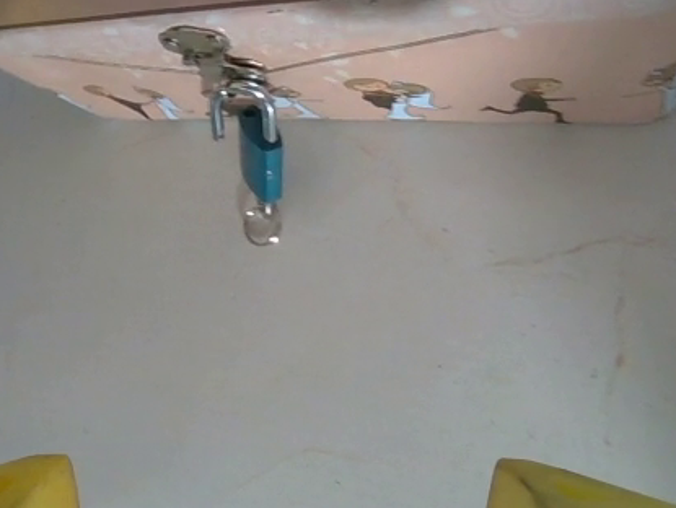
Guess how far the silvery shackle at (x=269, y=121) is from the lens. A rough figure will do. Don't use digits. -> two hundred six millimetres
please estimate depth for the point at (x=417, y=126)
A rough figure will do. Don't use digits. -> two hundred twenty-six millimetres
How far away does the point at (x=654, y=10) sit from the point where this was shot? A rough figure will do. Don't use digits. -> one hundred thirty-three millimetres
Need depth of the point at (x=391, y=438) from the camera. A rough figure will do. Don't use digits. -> two hundred eleven millimetres
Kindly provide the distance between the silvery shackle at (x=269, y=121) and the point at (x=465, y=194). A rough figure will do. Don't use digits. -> sixty-eight millimetres
